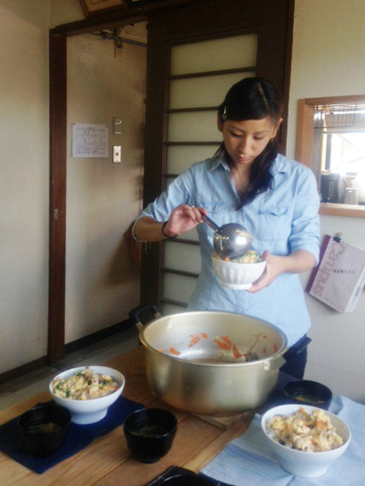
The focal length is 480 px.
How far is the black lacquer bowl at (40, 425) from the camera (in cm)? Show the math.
Endpoints: (44, 402), (43, 457)
Real span ≈ 12.1 cm
Apparent span = √((44 − 43)² + (457 − 402)²) = 55 px
Distance = focal length × real span ÷ apparent span = 480 × 12.1 ÷ 55 = 105.6 cm
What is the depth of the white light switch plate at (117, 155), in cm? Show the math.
Endpoints: (117, 145), (117, 163)
Real span ≈ 14.8 cm
Apparent span = 163 − 145 = 18 px
Distance = focal length × real span ÷ apparent span = 480 × 14.8 ÷ 18 = 394.7 cm
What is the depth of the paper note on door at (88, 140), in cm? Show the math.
Endpoints: (71, 141), (108, 140)
Real span ≈ 28.1 cm
Apparent span = √((108 − 71)² + (141 − 140)²) = 37 px
Distance = focal length × real span ÷ apparent span = 480 × 28.1 ÷ 37 = 364.5 cm
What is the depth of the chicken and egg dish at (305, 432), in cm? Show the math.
Endpoints: (266, 431), (344, 441)
Real span ≈ 16.7 cm
Apparent span = √((344 − 266)² + (441 − 431)²) = 79 px
Distance = focal length × real span ÷ apparent span = 480 × 16.7 ÷ 79 = 101.5 cm
